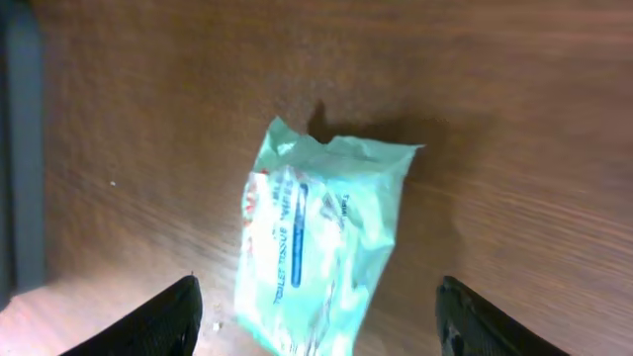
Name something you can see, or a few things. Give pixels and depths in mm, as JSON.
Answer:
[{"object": "pack", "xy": [321, 242], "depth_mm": 134}]

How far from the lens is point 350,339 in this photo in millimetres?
141

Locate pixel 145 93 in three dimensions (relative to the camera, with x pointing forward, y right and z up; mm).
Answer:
(240, -126, 63)

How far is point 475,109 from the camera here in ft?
0.43

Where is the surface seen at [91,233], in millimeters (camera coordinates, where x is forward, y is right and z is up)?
(311, -217, -56)

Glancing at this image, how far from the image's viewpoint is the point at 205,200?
22.1cm

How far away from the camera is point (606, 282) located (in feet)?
0.38

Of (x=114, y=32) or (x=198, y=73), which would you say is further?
(x=114, y=32)

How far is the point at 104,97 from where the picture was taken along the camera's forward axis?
0.885 feet

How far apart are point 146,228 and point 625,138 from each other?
0.29m

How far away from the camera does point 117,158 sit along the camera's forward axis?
0.27 meters

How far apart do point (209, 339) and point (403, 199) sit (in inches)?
7.28

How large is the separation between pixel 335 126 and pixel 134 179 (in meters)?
0.19

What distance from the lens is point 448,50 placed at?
0.13 metres

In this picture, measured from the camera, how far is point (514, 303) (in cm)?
13.2

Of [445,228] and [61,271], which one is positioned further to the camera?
[61,271]

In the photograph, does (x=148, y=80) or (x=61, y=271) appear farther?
(x=61, y=271)

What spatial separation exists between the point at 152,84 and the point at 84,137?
0.12 meters
